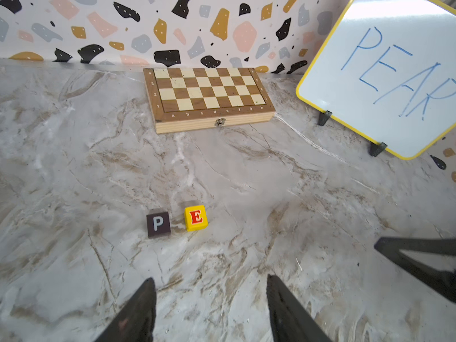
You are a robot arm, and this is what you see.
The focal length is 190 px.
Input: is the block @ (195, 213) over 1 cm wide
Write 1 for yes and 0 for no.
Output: 1
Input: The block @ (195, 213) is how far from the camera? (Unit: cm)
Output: Around 27.5 cm.
